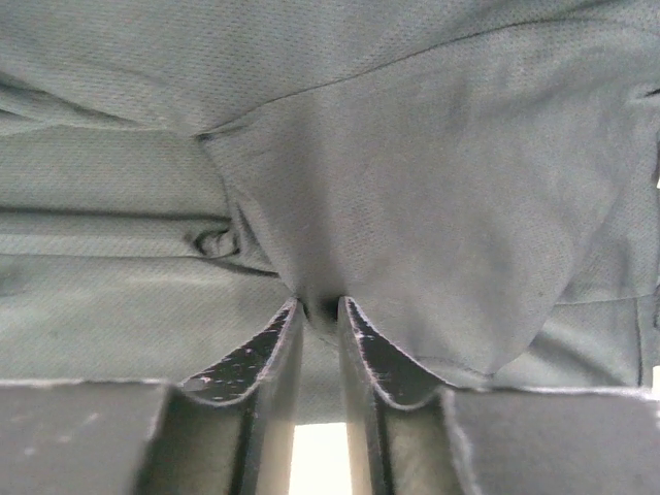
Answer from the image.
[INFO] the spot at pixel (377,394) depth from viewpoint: 0.07 m.
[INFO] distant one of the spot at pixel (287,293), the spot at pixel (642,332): The spot at pixel (642,332).
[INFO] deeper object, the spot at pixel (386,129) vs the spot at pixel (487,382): The spot at pixel (487,382).
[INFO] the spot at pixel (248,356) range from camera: 0.09 m.
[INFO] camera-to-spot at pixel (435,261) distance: 0.16 m.
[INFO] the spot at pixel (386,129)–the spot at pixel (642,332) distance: 0.16 m.
